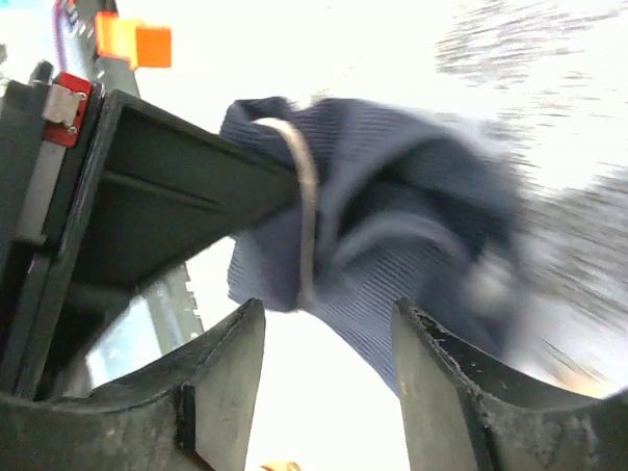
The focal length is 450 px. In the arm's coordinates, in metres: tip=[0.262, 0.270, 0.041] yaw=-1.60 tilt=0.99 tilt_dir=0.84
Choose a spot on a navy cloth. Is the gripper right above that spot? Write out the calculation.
Navy cloth: at (415, 199)
Spot straight below the gripper: (378, 290)
Offset right in the picture: about 0.008 m
Offset up in the picture: about 0.033 m
Picture right, in the arm's axes = (cos(yaw), sin(yaw)) = (cos(-1.60), sin(-1.60)) = (-0.029, -1.000)
Picture up, in the arm's axes = (-sin(yaw), cos(yaw)) = (1.000, -0.029)
Move = offset right * picture right + offset up * picture up = 0.008 * (-0.029, -1.000) + 0.033 * (1.000, -0.029) = (0.033, -0.009) m
Goal = tip + move = (0.262, 0.270) + (0.033, -0.009) = (0.295, 0.261) m
Length of the move = sqrt(0.033^2 + (-0.009)^2) = 0.034 m
Lined up (within 0.02 m)? 0.034 >= 0.02, so no
